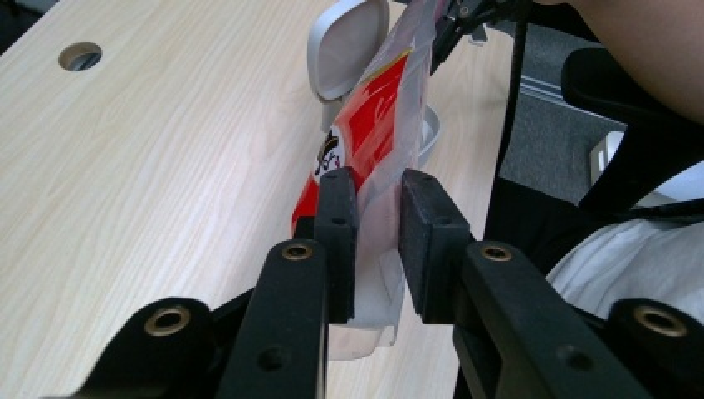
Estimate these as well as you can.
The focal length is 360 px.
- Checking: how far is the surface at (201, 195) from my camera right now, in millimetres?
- 370 mm
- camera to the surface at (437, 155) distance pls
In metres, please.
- 0.408 m
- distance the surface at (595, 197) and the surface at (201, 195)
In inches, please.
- 20.8 in
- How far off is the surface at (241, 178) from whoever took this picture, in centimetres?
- 38.1 cm
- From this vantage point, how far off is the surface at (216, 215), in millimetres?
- 362 mm
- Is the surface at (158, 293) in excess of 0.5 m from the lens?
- No
